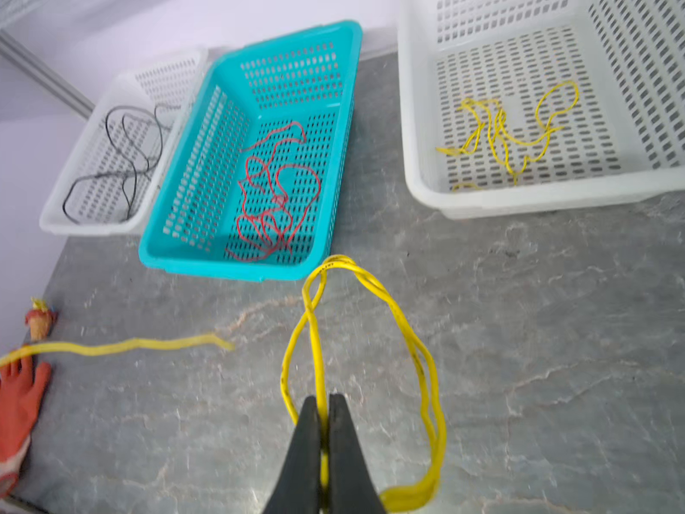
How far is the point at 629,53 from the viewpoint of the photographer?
332mm

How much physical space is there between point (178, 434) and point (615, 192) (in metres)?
0.517

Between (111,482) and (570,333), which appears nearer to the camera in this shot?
(570,333)

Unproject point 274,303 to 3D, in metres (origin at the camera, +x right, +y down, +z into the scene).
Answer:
(-0.095, 0.059, 0.396)

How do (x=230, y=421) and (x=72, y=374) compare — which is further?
(x=72, y=374)

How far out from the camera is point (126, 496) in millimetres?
367

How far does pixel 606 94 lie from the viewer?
354 millimetres

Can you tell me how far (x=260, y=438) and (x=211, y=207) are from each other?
31.5 cm

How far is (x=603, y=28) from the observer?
36.4cm

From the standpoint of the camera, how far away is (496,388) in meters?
0.298

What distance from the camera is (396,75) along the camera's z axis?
18.43 inches

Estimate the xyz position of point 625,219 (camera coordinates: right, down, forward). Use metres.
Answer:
(0.287, -0.037, 0.315)

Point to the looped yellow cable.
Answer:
(398, 316)

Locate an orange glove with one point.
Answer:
[17, 401]

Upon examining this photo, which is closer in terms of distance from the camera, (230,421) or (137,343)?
(230,421)

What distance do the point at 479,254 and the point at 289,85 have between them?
383 mm

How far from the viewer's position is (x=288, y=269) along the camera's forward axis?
0.284 m

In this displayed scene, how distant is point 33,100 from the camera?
0.583 m

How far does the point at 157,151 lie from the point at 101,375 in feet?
1.374
